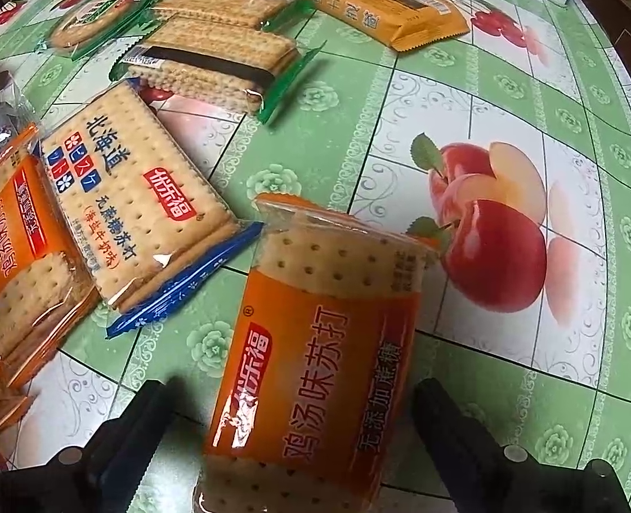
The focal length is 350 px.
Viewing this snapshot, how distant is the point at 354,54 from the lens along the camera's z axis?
0.549 ft

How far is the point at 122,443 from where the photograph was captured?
0.069m

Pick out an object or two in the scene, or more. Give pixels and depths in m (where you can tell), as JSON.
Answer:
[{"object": "yellow pack", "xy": [386, 9], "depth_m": 0.159}, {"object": "round pack", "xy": [98, 18]}, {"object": "green fruit-print cloth", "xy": [492, 71], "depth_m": 0.171}]

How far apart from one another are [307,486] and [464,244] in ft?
0.342

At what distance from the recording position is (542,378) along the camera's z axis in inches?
4.45

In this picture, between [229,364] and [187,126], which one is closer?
[229,364]

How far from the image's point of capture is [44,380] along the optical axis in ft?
0.342

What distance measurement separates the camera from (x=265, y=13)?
0.500 feet

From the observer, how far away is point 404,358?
3.75 inches

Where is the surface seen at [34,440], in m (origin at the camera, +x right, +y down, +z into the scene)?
(-0.118, 0.075, 0.095)

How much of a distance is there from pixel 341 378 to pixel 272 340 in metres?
0.022

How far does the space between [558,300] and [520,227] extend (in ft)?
0.120

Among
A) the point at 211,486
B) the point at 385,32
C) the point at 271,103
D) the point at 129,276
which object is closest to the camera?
the point at 211,486

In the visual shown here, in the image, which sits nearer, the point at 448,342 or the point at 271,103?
the point at 448,342

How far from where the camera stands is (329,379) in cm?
9.2

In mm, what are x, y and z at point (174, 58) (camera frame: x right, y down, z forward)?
(-65, -98, 138)

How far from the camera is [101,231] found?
107 millimetres

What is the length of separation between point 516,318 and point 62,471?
0.157 m
